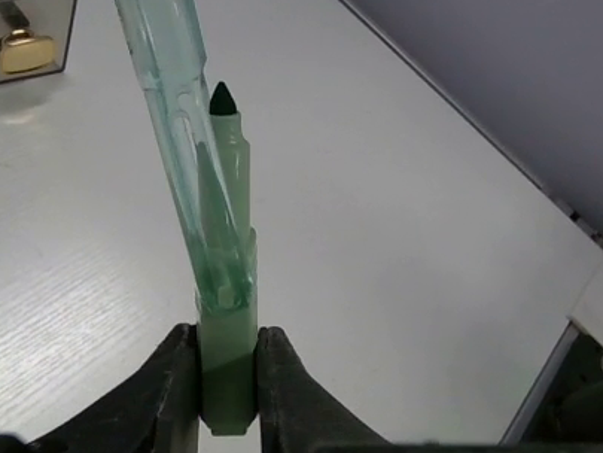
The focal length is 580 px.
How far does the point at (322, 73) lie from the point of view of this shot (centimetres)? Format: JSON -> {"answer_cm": 56.3}
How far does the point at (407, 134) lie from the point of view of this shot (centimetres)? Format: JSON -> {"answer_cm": 56.6}
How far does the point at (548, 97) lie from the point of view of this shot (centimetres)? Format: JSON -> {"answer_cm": 63.6}
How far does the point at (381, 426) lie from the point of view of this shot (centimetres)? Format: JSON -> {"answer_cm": 36.5}
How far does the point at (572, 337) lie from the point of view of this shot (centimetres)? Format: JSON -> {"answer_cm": 50.2}
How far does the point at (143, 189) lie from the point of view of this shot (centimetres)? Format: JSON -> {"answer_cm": 39.1}
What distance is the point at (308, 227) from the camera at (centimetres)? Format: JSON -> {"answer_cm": 43.8}
